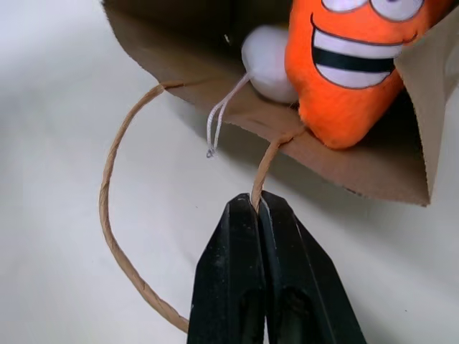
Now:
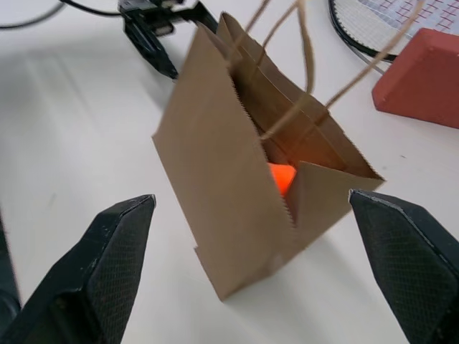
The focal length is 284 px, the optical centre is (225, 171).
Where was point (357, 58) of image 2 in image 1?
out of view
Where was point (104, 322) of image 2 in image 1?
on the gripper
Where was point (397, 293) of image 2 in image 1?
on the gripper
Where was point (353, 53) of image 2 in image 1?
out of view
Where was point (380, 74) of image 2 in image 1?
out of view
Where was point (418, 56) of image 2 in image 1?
out of view
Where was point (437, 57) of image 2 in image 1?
out of view
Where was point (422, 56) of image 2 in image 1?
out of view
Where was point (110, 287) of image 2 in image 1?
on the gripper
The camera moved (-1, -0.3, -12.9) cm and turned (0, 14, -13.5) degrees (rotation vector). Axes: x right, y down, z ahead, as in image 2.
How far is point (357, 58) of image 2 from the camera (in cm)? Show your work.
In image 1: out of view, so can't triangulate
Depth ≈ 50.3 cm
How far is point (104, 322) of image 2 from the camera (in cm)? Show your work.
In image 1: it moves with the camera, so can't triangulate
Depth ≈ 6.2 cm
